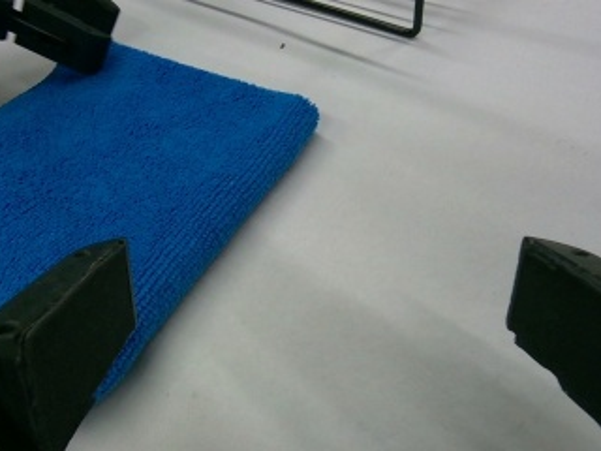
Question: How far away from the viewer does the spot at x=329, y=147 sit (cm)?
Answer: About 17.8 centimetres

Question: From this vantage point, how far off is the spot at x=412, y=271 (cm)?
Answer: About 14.0 centimetres

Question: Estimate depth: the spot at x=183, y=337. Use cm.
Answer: About 13.9 centimetres

